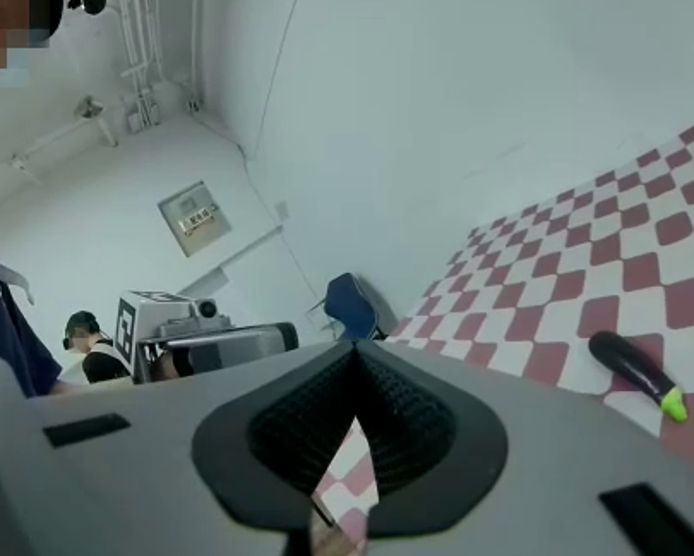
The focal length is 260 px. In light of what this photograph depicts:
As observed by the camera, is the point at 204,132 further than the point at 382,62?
Yes

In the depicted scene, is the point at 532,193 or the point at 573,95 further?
the point at 532,193

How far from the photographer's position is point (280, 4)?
82.1 cm

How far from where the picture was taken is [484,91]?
62.0 centimetres

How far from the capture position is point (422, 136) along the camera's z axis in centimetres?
89.7

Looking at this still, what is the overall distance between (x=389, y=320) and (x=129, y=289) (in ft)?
7.163

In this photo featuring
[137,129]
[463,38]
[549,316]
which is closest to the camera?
[549,316]

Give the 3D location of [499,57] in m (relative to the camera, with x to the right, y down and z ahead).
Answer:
(0.461, -0.629, 0.512)

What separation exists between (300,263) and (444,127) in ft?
5.927

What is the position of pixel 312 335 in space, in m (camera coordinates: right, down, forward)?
(-0.317, 0.538, 2.451)

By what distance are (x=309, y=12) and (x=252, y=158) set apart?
152.8cm

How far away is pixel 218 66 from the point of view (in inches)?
59.30

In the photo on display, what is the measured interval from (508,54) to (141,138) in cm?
285.9

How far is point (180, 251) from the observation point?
201.0cm

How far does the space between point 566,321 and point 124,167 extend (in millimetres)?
2960

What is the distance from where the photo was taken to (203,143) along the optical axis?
81.68 inches

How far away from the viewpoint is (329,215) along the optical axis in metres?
1.795

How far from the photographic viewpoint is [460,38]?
1.772ft

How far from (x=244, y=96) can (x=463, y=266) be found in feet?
6.320

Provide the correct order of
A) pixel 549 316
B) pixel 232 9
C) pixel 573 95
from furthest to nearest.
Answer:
pixel 232 9, pixel 573 95, pixel 549 316

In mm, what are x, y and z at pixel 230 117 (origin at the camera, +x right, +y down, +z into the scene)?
(-1085, -1391, 1925)

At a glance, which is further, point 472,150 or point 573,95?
point 472,150

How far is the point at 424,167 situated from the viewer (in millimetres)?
996
